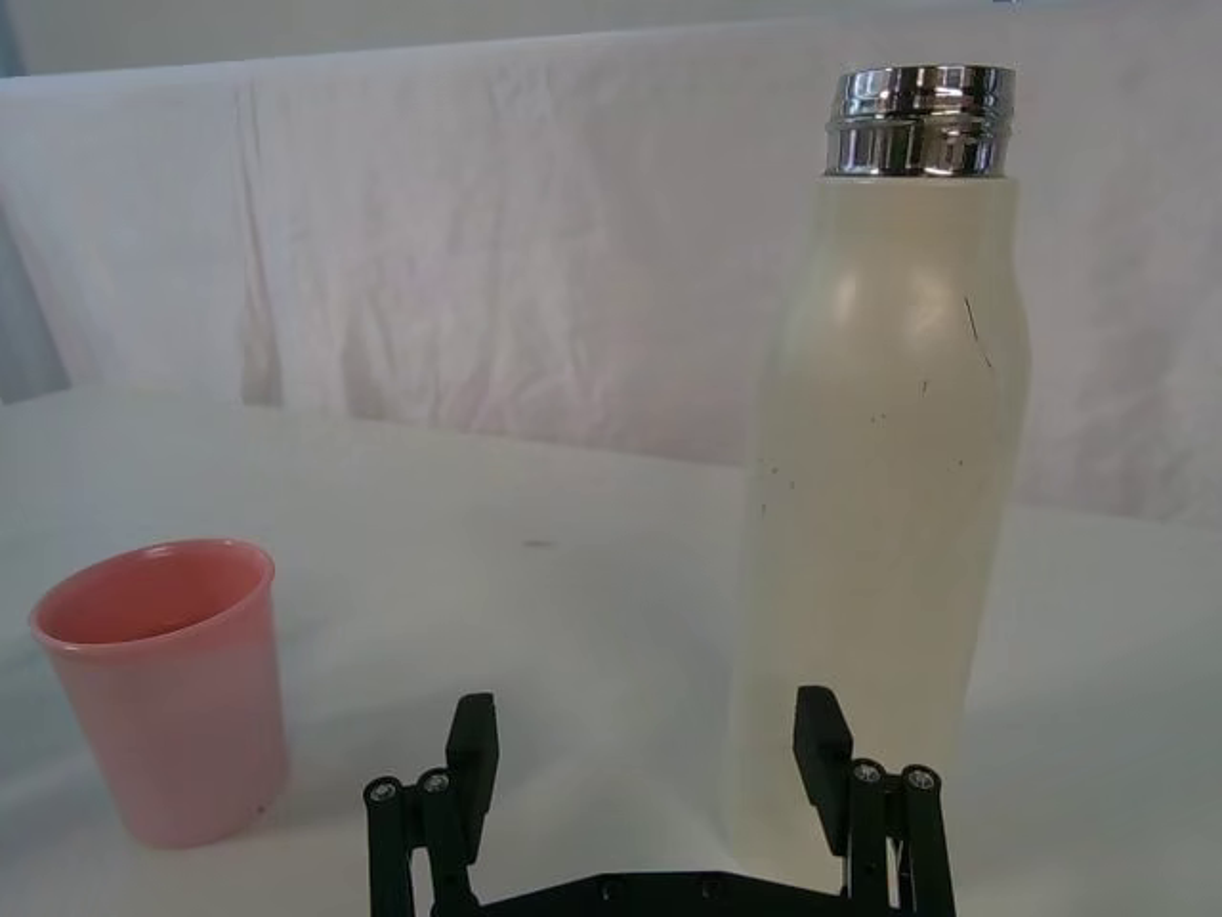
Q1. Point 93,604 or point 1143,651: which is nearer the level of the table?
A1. point 1143,651

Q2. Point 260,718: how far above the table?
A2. 40 mm

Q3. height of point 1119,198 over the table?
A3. 190 mm

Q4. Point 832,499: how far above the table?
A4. 134 mm

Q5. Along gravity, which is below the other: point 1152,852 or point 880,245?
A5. point 1152,852

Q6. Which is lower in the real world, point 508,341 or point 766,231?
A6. point 508,341

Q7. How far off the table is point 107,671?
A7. 77 mm

